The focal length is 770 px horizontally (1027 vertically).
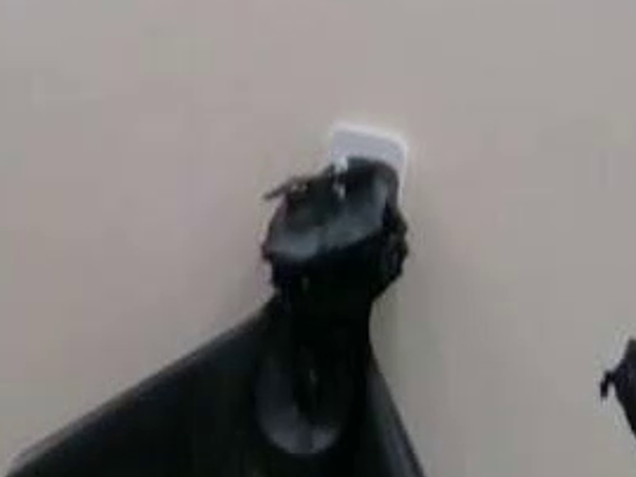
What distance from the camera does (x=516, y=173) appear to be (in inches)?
17.17

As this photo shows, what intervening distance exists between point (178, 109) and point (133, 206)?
0.056 meters

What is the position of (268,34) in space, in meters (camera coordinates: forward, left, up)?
(0.495, 0.033, 0.096)

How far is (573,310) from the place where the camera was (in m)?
0.413

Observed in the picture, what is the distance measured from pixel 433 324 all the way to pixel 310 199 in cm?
8.7

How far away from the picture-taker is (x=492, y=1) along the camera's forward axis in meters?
0.460

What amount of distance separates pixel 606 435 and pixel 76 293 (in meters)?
0.321

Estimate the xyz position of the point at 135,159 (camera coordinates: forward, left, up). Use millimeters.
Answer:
(503, 122, 39)

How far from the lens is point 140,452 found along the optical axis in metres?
0.413

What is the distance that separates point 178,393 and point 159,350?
58 mm

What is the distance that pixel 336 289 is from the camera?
399mm

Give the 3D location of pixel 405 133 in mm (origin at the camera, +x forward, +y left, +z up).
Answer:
(458, -48, 44)

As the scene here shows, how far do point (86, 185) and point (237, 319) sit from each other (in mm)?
136

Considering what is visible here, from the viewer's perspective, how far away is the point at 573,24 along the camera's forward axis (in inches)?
17.47

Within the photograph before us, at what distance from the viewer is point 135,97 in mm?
513

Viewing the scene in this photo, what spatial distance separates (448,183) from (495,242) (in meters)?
0.037

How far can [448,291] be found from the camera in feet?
1.422

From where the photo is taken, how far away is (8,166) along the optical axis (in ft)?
1.744
